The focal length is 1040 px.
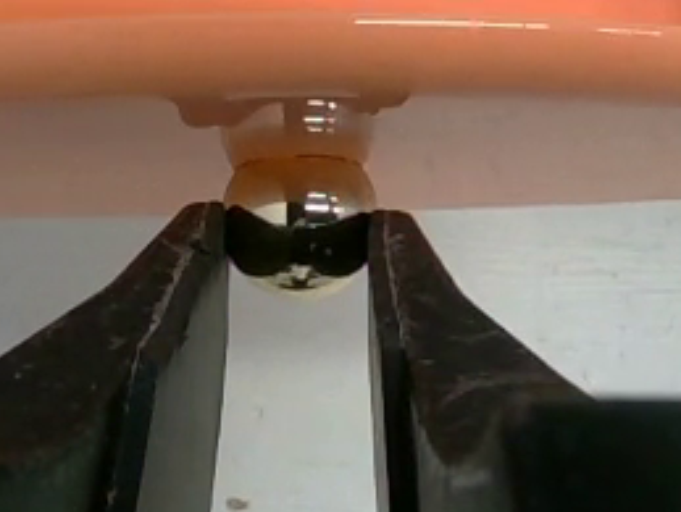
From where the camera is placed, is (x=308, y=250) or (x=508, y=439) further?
(x=308, y=250)

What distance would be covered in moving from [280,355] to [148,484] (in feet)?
0.859

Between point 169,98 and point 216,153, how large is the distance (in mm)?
26

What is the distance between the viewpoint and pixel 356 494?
13.85 inches

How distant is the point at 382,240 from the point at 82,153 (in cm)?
4.5

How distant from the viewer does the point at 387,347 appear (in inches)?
3.82

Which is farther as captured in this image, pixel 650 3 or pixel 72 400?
pixel 650 3

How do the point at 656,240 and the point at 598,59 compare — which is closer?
the point at 598,59

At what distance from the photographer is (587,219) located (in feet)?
1.220

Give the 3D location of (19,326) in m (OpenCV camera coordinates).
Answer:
(-0.106, 0.023, 0.347)

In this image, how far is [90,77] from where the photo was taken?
117mm

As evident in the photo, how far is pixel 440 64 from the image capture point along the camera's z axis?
0.387 feet

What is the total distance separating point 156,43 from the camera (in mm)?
115

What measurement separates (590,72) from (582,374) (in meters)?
0.256

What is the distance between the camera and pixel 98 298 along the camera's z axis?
0.354 feet

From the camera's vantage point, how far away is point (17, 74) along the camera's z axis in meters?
0.117

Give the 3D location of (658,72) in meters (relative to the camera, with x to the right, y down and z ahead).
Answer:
(0.039, -0.022, 0.123)

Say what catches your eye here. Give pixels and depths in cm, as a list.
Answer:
- peach drawer (253, 87): 11.9 cm
